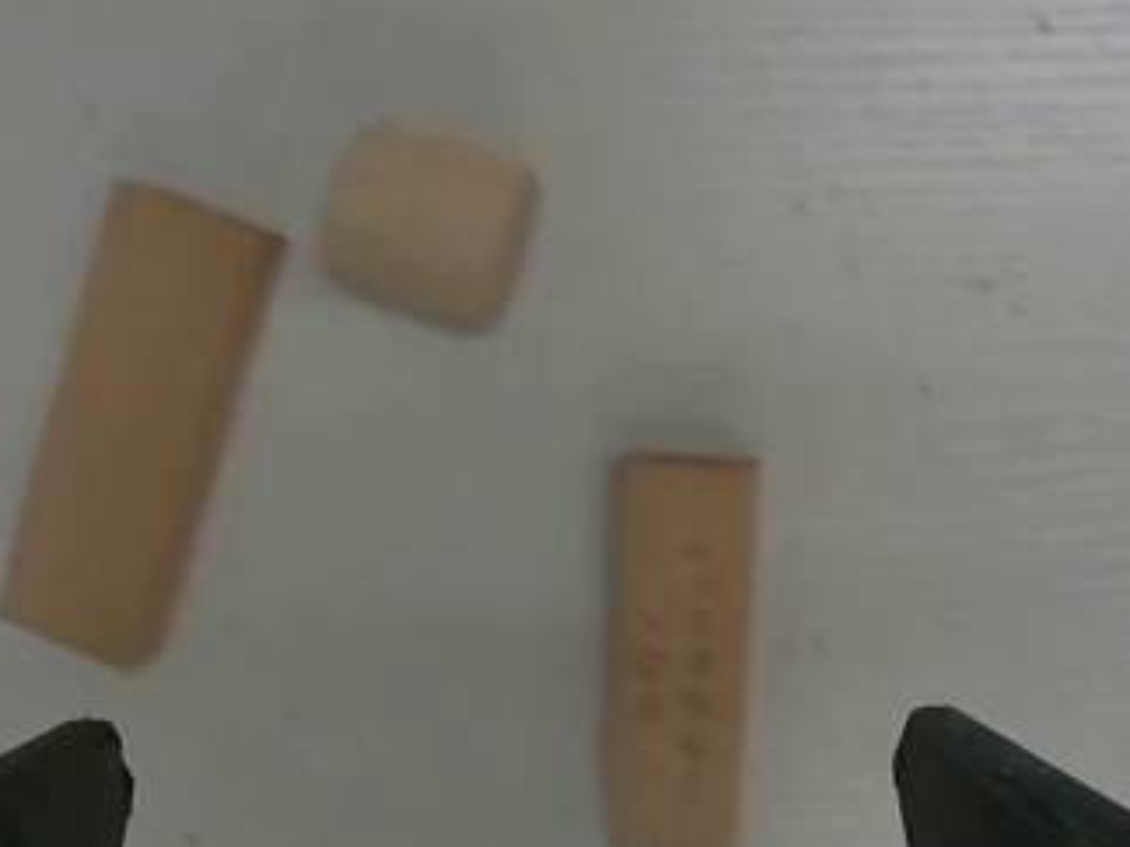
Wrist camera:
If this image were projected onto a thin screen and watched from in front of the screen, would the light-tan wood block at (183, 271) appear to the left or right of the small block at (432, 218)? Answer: Left
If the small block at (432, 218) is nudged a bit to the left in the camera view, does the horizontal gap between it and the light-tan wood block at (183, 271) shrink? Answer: Yes
